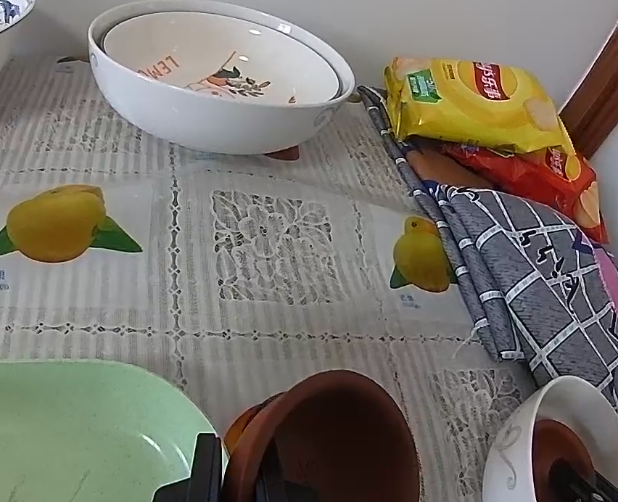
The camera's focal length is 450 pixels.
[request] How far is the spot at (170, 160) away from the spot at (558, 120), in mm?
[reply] 359 mm
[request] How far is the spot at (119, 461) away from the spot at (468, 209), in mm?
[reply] 277 mm
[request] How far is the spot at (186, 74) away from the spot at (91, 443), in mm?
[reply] 311 mm
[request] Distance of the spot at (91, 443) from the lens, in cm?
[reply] 14.8 cm
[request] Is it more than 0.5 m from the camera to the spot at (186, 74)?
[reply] no
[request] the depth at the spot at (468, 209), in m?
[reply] 0.313 m
